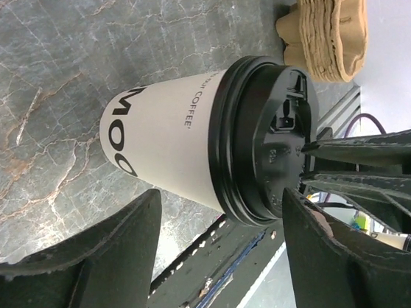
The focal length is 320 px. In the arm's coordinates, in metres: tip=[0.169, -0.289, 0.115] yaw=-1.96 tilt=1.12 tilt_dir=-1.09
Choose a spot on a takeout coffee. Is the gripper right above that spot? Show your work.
Takeout coffee: pixel (165, 145)
Going straight down, the gripper lands at: (220, 196)
Error right in the picture ≈ -0.004 m
Error up in the picture ≈ 0.022 m
Picture right, in the arm's axes = (cos(yaw), sin(yaw)) = (cos(-1.96), sin(-1.96)) = (-0.379, -0.925)
Picture up, in the arm's axes = (-sin(yaw), cos(yaw)) = (0.925, -0.379)
Move = error right * picture right + error up * picture up = -0.004 * (-0.379, -0.925) + 0.022 * (0.925, -0.379) = (0.022, -0.005) m
New position = tip + move = (0.169, -0.289) + (0.022, -0.005) = (0.191, -0.294) m
Length of the move = sqrt(0.022^2 + (-0.005)^2) = 0.023 m
Lined up (within 0.02 m)? 0.023 >= 0.02, so no
